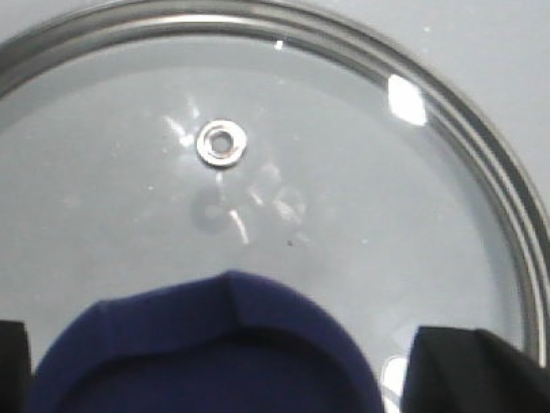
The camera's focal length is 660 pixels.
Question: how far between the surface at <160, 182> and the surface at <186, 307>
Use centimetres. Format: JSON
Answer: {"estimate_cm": 5.7}

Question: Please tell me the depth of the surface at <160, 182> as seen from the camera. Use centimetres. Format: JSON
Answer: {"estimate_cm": 16.0}

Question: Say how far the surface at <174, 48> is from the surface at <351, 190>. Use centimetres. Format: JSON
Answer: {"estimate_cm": 5.5}

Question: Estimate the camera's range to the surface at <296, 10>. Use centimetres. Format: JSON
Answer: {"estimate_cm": 16.0}

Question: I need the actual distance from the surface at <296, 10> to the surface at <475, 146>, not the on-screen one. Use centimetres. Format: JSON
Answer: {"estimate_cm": 5.4}

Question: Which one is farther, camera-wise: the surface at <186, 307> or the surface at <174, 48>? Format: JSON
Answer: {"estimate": "surface at <174, 48>"}

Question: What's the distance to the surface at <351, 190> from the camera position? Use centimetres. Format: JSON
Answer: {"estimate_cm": 16.6}

